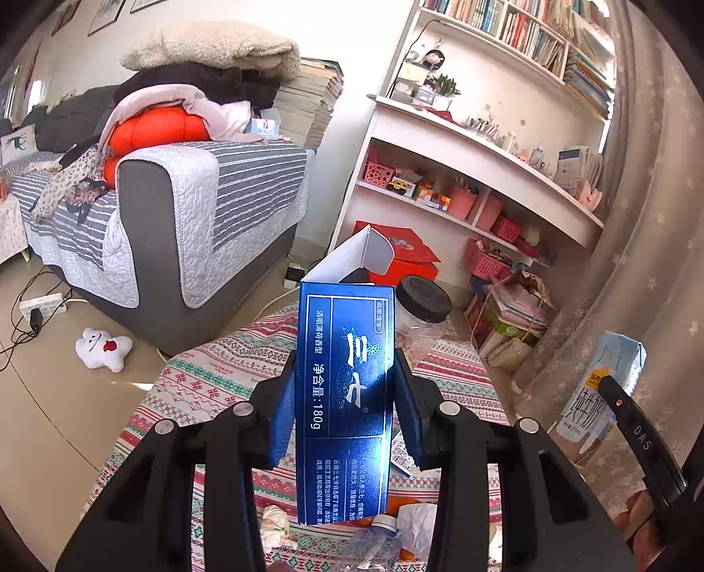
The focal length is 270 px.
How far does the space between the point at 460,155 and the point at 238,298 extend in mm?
779

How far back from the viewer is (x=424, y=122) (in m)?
0.624

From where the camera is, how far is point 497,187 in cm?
68.2

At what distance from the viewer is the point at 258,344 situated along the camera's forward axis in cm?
46.0

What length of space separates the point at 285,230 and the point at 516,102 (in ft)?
3.871

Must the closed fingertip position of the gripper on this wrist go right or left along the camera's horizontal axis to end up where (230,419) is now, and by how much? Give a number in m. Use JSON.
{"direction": "left", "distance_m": 0.035}

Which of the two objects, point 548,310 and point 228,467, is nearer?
point 228,467

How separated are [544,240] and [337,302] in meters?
1.247

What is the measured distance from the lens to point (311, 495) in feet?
0.290

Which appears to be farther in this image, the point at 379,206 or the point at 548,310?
the point at 379,206

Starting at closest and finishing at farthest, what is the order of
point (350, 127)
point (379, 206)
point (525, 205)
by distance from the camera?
point (525, 205), point (350, 127), point (379, 206)

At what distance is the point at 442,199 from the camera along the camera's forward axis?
0.989 metres

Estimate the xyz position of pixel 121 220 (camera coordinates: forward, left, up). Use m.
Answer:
(0.397, 0.459, 0.143)

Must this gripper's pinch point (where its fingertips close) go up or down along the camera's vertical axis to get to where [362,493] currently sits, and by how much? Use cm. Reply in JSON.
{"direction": "down", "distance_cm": 5.1}

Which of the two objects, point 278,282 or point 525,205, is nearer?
point 525,205

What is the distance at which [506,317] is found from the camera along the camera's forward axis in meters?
0.888

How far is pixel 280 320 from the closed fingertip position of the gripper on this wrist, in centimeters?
42.2

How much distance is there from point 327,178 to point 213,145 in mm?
709

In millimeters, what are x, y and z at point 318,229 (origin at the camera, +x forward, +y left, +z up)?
(1230, 131, 282)

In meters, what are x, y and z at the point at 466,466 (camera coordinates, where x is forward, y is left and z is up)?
(0.052, -0.030, -0.044)

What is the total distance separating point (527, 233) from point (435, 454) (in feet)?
3.868

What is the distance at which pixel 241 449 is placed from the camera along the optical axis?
0.061 m

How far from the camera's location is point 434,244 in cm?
122.7

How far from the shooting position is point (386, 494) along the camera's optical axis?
93mm

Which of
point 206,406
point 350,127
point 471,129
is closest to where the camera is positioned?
point 206,406

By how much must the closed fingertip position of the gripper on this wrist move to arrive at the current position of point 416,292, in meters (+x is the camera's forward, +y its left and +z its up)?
(0.263, -0.104, 0.033)

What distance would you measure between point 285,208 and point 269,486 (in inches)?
31.53
